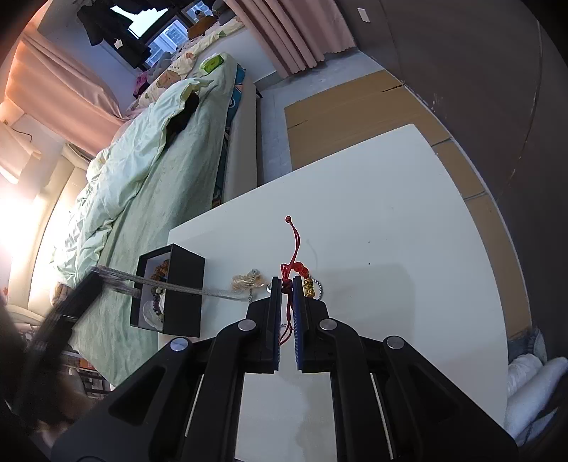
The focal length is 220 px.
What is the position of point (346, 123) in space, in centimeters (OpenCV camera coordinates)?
(28.6, -48.3, 89.7)

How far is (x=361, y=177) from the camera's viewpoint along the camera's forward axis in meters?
0.227

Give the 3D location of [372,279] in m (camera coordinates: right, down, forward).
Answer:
(0.079, 0.045, 0.180)

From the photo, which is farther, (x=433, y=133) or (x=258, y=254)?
(x=433, y=133)

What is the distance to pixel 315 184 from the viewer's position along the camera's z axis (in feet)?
0.843

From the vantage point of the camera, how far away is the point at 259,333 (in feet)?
0.237

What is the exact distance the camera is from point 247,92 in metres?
1.123

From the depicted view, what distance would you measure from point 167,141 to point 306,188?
2.112 ft

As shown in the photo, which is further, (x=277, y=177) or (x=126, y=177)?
(x=277, y=177)

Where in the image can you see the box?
(185, 284)

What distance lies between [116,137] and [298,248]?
188.1 cm

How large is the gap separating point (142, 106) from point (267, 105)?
1.129m

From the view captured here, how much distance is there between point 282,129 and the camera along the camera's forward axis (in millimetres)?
1114

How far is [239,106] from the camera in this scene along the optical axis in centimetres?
95.0

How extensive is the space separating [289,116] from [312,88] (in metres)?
0.278

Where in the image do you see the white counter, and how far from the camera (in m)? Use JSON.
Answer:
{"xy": [373, 220], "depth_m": 0.201}

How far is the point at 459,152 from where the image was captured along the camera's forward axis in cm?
57.0

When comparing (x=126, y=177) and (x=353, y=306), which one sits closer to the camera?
(x=353, y=306)

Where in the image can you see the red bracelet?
(296, 267)

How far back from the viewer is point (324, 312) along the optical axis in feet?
0.276
